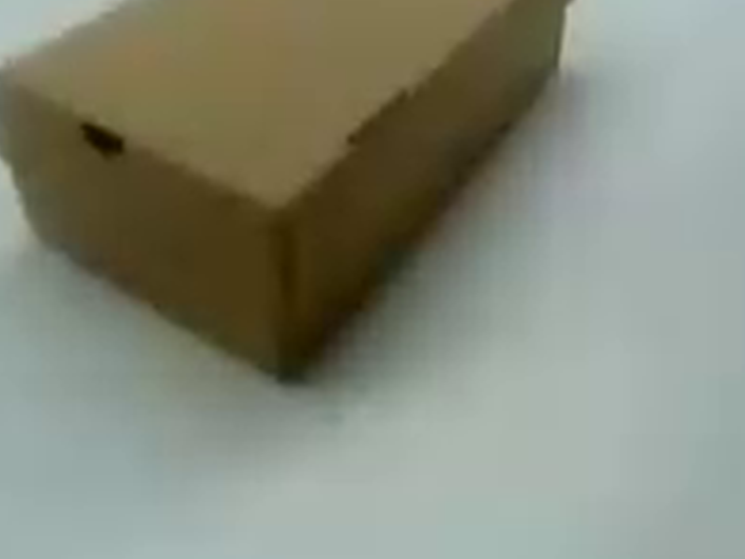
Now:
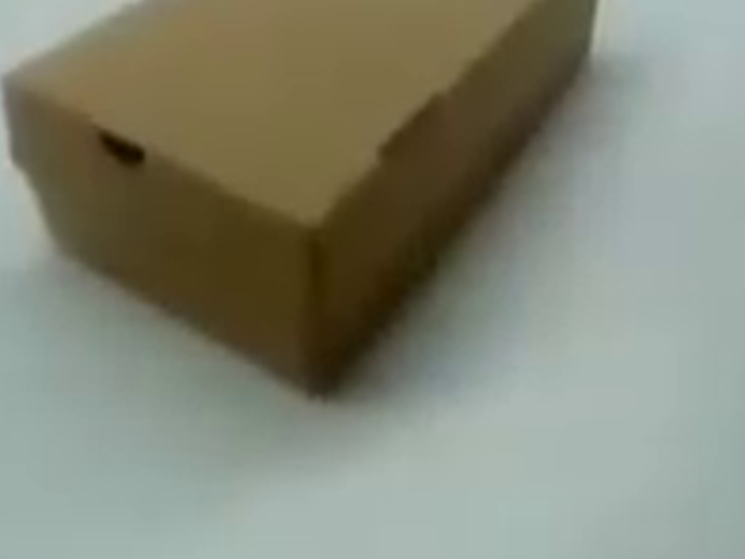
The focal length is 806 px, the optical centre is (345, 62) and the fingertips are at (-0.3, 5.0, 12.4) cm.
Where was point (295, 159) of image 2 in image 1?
[267, 148]
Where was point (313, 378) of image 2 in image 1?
[285, 367]
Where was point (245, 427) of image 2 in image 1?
[221, 416]
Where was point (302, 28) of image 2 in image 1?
[279, 28]
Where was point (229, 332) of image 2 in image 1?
[204, 323]
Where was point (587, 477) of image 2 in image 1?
[557, 468]
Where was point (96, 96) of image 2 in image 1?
[79, 90]
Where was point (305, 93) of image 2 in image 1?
[281, 87]
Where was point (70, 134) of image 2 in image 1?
[53, 127]
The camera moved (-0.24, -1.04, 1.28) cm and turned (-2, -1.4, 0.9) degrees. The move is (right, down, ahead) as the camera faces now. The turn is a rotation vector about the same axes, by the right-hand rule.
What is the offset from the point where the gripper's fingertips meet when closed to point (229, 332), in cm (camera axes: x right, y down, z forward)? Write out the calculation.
Match in image 1: (204, 323)
Lens distortion: small
With the camera's turn undone = (204, 323) rotated by (2, 1.4, -0.9) degrees = (229, 293)
Parallax in y = 293 − 332 = -39 px
Pixels from centre = 293 − 62 = 231 px
Depth = (focal length × move down − pixels from centre × move ahead) ÷ parallax = (806 × (-1.04) − 231 × 1.28) ÷ (-39) = (-838.24 − 295.68) ÷ (-39) = -1133.92 ÷ (-39) = 29.1 cm
Right of the camera ≈ -4.4 cm
Down from the camera ≈ 10.2 cm
Offset = (right, down, depth) − fingertips = (-4.4, 10.2, 29.1) − (-0.3, 5.0, 12.4) = (-4.1, 5.2, 16.7) cm
Between the fingers? no
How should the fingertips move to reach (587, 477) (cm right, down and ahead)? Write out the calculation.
Match in image 1: (557, 468)
Lens distortion: too large to triangulate
Depth ≈ 24.0 cm
Right of the camera ≈ 8.2 cm
Down from the camera ≈ 14.2 cm
Offset = (right, down, depth) − fingertips = (8.2, 14.2, 24.0) − (-0.3, 5.0, 12.4) = (8.5, 9.2, 11.6) cm
Between the fingers? no
